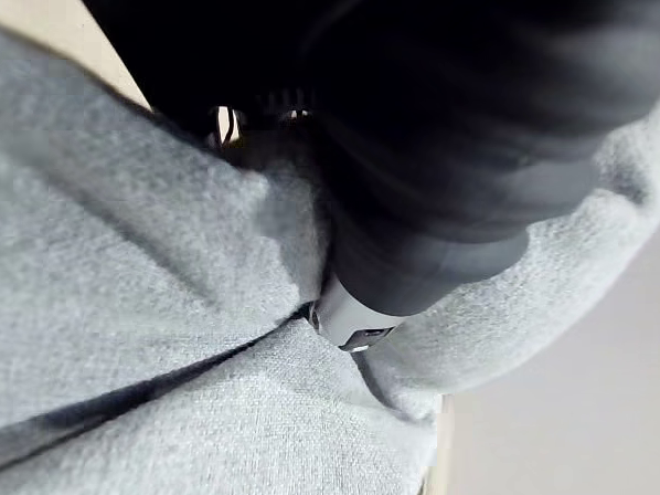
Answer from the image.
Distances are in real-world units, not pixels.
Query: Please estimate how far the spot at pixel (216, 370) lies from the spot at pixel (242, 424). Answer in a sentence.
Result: The spot at pixel (216, 370) and the spot at pixel (242, 424) are 0.015 m apart.
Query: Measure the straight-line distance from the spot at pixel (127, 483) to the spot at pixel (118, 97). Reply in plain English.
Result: Straight-line distance, the spot at pixel (127, 483) to the spot at pixel (118, 97): 0.082 m.
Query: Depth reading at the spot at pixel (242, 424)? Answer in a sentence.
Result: The scene depth at the spot at pixel (242, 424) is 0.079 m.
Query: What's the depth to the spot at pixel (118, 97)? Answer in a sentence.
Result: From the lens, the spot at pixel (118, 97) is about 0.078 m away.
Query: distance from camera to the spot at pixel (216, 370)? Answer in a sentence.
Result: The distance from the camera to the spot at pixel (216, 370) is 0.079 m.
